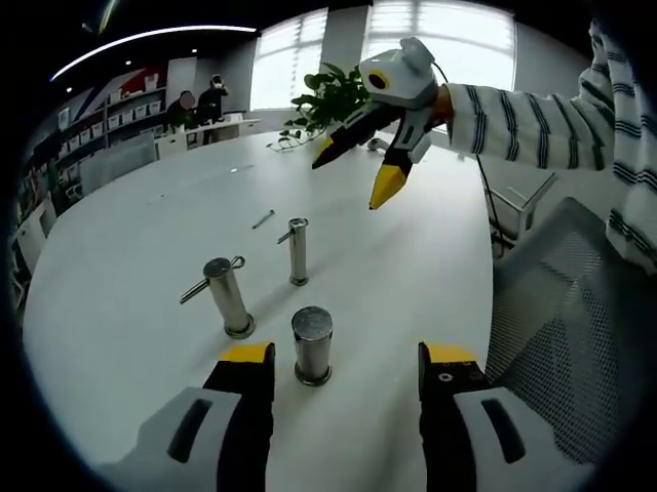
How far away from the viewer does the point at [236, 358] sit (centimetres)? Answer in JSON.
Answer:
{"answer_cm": 7.8}
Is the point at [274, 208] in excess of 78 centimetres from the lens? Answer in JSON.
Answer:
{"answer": false}
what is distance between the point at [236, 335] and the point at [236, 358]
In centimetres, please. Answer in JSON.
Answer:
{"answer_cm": 7.7}
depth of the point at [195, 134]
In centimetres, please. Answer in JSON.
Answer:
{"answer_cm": 310.9}
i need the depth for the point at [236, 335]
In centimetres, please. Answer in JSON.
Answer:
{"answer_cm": 14.4}
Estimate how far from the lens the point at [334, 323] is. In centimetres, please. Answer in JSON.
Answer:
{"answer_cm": 17.0}
